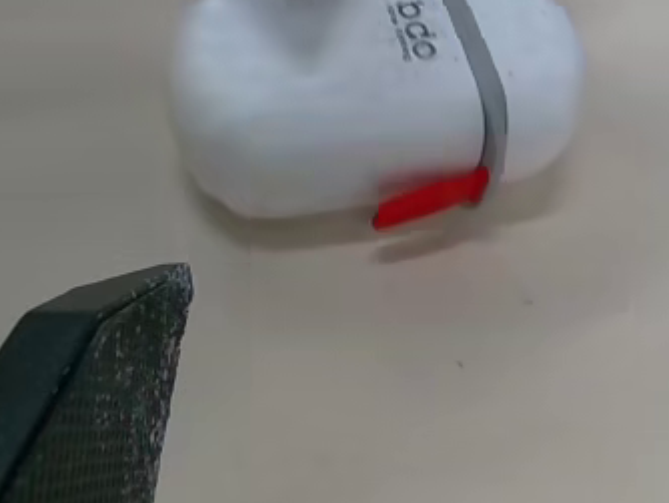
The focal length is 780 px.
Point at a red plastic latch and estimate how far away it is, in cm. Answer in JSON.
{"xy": [451, 191], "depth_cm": 19.6}
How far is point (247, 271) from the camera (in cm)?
18.8
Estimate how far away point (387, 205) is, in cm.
19.6
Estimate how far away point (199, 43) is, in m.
0.19
